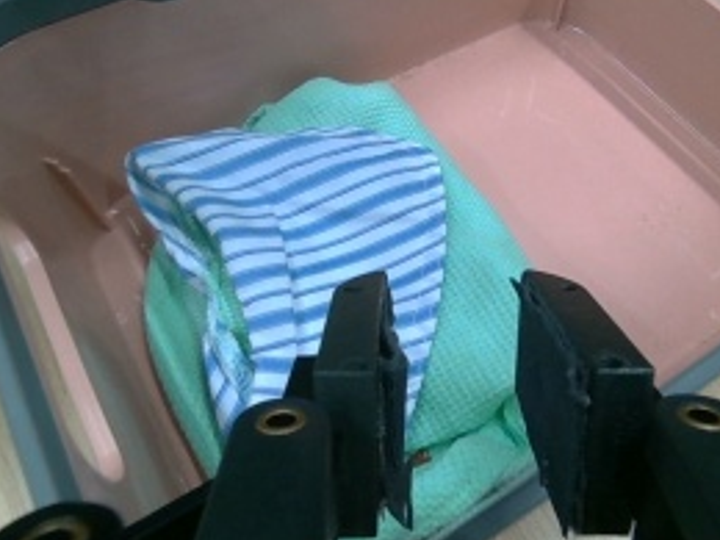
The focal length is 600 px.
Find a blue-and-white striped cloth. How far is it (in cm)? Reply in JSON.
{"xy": [317, 203], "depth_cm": 21.0}
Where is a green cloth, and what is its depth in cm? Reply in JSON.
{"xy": [466, 430], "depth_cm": 18.5}
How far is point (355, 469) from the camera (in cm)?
7.6
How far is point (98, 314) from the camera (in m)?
0.210
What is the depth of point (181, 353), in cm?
20.5
